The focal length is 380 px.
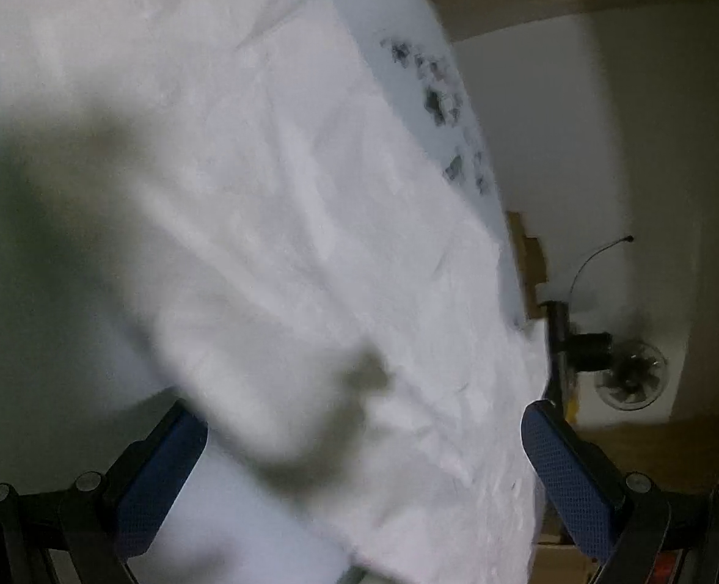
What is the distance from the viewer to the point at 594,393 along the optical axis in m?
2.071

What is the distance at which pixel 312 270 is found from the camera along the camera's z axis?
0.190 meters

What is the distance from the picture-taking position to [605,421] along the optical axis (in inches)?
84.89

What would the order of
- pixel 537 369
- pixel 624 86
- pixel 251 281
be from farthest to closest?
1. pixel 624 86
2. pixel 537 369
3. pixel 251 281

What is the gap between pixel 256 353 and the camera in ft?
0.498

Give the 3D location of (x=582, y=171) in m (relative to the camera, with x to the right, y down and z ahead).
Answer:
(1.028, -0.558, 1.460)

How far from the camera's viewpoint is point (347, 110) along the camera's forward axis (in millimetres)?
236

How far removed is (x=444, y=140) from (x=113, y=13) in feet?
1.216

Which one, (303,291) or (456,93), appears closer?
(303,291)

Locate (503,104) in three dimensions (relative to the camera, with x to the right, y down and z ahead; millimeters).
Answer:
(642, -841, 1451)

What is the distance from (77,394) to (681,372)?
2733 millimetres

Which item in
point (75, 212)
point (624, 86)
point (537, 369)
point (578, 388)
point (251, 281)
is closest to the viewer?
point (75, 212)

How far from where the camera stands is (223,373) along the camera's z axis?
0.446 ft

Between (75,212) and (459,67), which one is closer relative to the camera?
(75,212)

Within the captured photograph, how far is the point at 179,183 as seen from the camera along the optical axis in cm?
12.8

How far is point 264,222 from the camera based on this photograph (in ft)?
0.545

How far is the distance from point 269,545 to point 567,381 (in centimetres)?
195.5

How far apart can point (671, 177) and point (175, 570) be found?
6.618 ft

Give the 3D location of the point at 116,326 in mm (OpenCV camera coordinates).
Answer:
(-78, 11, 103)

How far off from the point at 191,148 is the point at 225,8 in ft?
0.298

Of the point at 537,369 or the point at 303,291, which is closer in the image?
the point at 303,291

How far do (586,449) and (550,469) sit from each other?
13mm

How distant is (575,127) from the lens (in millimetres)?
1365
